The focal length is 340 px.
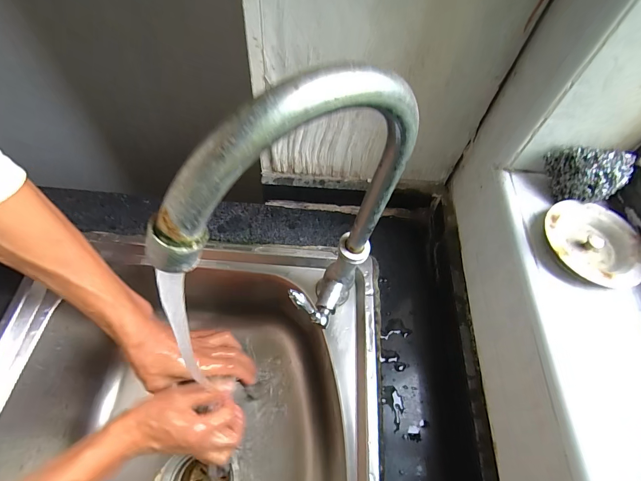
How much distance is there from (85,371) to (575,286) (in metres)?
0.663

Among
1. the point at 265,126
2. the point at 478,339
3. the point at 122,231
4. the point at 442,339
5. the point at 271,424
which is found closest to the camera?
the point at 265,126

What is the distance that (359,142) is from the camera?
40.8 cm

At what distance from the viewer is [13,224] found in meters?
0.300

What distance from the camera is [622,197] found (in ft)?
1.030

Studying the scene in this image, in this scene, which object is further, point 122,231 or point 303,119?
point 122,231

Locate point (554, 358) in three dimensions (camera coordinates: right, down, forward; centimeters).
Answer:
(17.4, 8.8, 24.7)

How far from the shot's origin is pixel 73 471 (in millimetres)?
316

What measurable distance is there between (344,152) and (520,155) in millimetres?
192

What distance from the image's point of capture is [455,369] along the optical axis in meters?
0.372

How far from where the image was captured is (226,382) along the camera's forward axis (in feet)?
1.357

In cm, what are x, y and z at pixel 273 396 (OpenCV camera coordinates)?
(-7.4, 24.4, 52.0)

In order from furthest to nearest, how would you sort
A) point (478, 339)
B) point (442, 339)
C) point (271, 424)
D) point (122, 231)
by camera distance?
point (271, 424)
point (122, 231)
point (442, 339)
point (478, 339)

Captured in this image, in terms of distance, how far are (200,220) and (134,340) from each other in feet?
1.081

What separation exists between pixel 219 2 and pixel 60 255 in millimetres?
531

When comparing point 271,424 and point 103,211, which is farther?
point 271,424

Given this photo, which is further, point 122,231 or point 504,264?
point 122,231

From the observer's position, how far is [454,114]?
14.23 inches

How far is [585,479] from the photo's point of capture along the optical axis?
0.206 m

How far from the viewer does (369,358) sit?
37.4cm

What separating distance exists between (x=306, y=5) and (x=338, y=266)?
0.240m

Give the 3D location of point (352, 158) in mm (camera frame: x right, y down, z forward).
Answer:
(41, -103, 430)

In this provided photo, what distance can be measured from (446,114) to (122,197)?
0.428 meters
